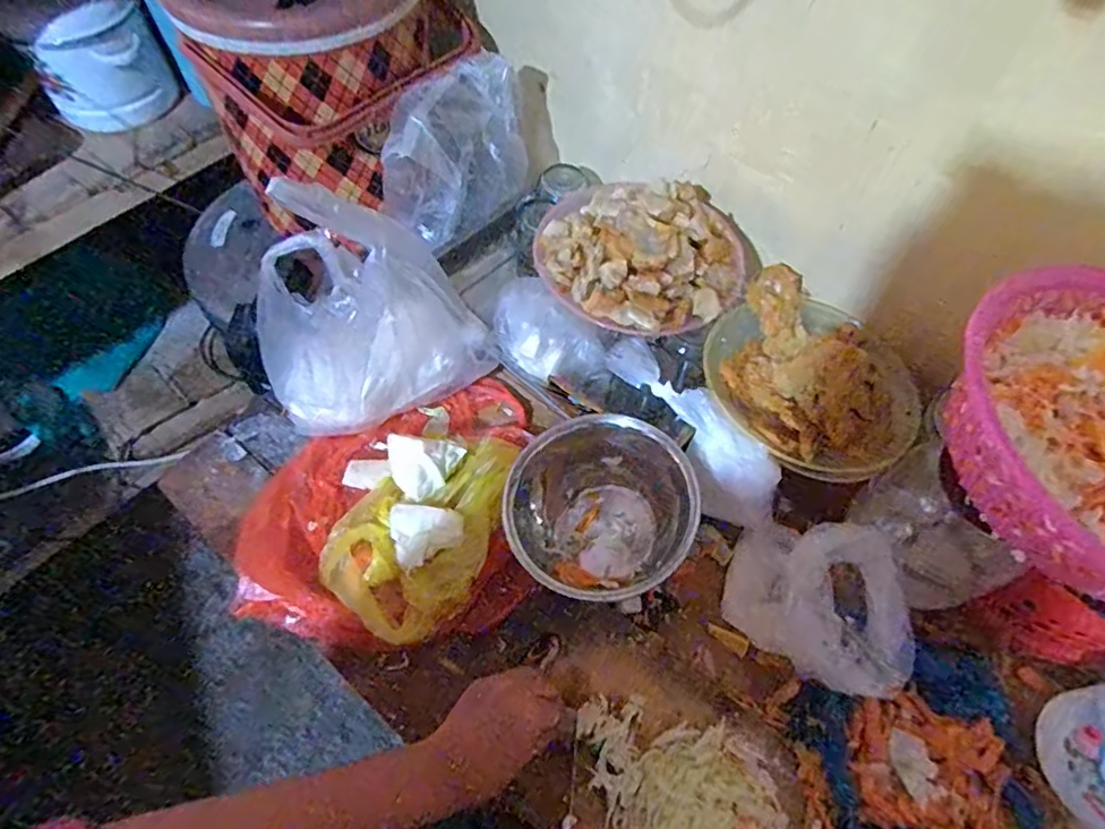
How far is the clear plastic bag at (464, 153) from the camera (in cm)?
77.0
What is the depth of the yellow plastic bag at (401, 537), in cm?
61.4
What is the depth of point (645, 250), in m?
0.617
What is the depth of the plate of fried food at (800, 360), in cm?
64.2
